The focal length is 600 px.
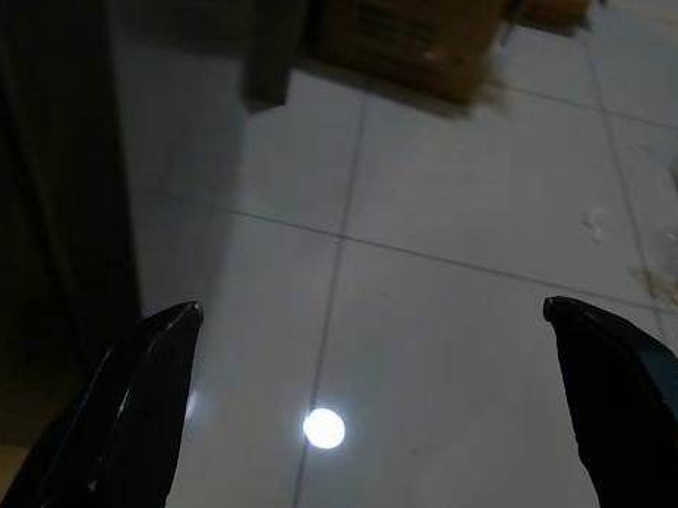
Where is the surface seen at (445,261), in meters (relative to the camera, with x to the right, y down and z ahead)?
(0.189, 0.012, 1.060)

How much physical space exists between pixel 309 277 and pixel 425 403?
26.8 centimetres

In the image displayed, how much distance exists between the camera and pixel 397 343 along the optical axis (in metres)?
0.946

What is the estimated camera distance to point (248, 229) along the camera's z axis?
101.4 centimetres

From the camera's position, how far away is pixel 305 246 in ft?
3.338

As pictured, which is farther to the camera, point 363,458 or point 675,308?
point 675,308

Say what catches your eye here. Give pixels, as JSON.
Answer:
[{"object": "glossy pale tiled floor", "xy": [440, 312]}]

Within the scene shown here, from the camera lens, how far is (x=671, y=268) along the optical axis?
116.2 cm

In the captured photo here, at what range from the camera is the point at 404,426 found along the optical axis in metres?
0.873

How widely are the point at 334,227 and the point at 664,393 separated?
97.6 cm

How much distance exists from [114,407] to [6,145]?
27.4 cm

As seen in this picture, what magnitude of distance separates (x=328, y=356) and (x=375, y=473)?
0.584 feet

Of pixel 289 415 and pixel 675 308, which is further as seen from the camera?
pixel 675 308

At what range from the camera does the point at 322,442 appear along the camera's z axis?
0.838 metres

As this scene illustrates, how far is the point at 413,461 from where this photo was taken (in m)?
0.847

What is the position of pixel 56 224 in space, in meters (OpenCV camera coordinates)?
(-0.171, -0.018, 0.353)

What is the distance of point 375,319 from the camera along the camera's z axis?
96.2cm
